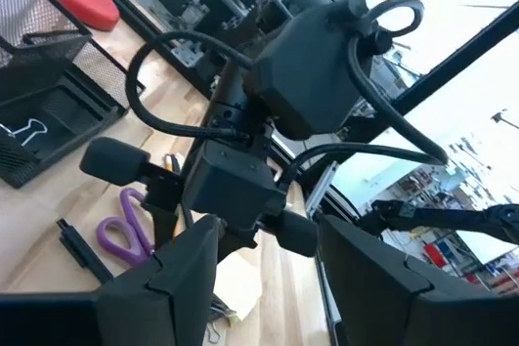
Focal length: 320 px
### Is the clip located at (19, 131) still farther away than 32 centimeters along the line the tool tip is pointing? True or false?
False

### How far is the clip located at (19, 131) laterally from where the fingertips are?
20.6 centimeters left

